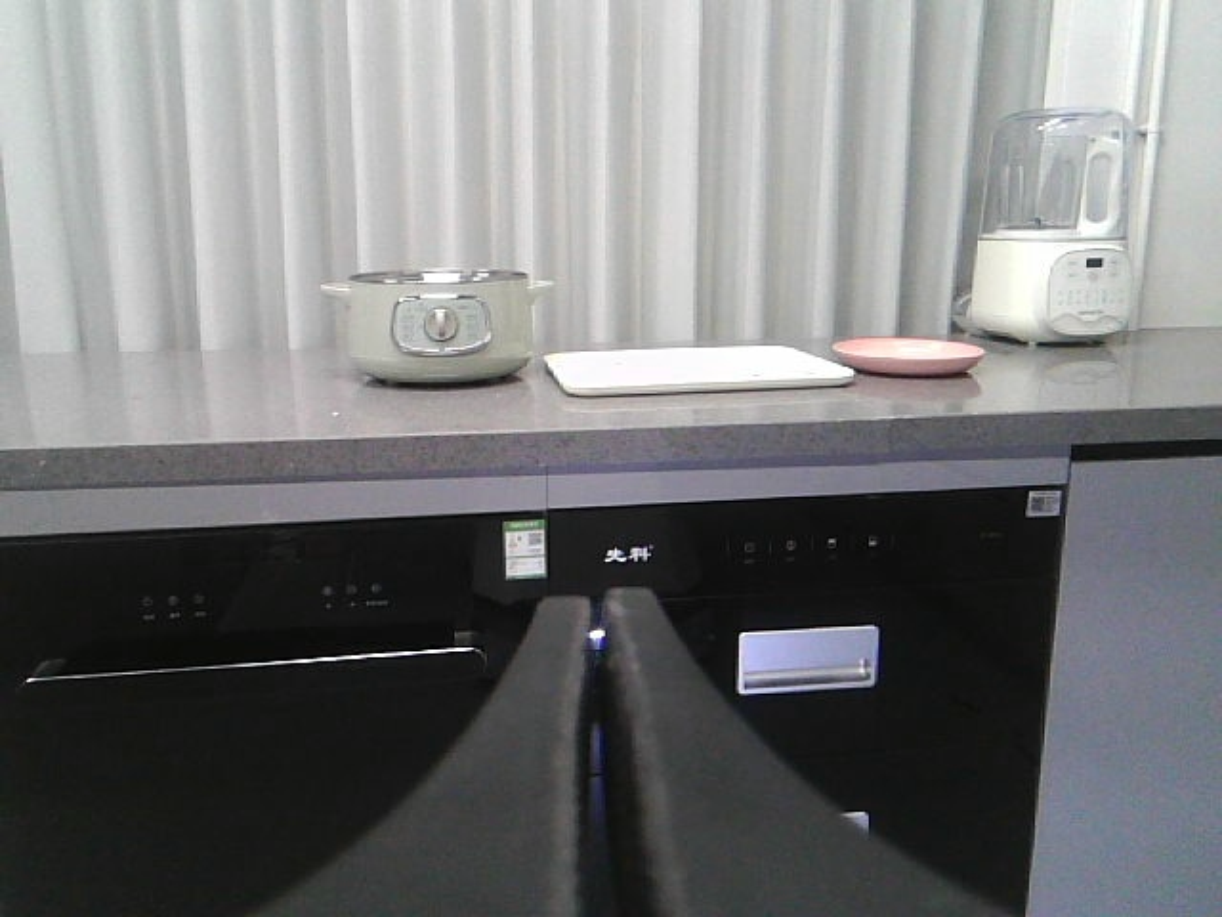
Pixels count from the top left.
Operator: Compared with the round knob, which side is the round pink plate near (871, 354) on in the image, left or right?
Robot: right
Operator: Horizontal direction for moving the round knob to the white blender? (left/right)
Robot: right
